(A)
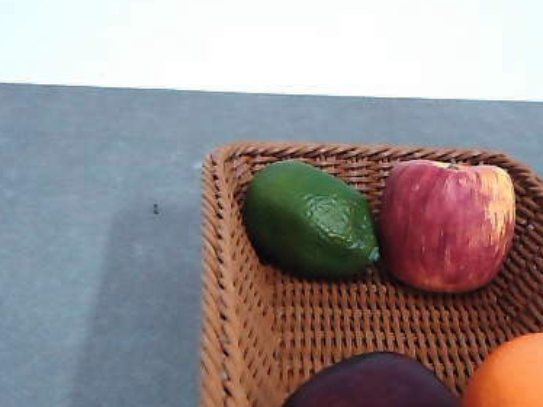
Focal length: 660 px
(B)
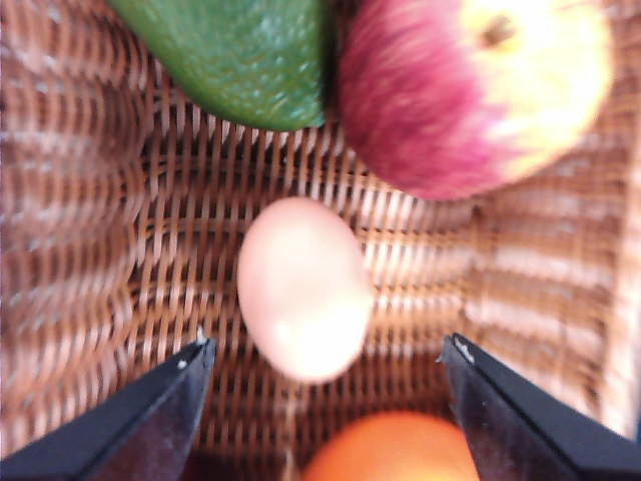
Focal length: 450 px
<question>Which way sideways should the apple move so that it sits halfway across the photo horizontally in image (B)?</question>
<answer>left</answer>
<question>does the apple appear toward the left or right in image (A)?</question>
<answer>right</answer>
